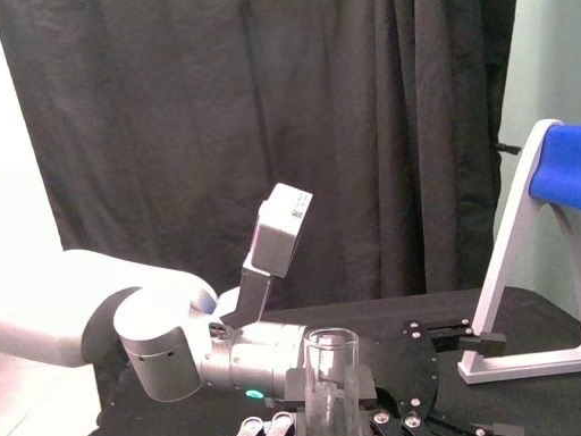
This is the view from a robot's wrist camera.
test tube pixel: (x=330, y=388)
Euclidean distance pixel (x=333, y=66) to pixel (x=205, y=110): 34.8 centimeters
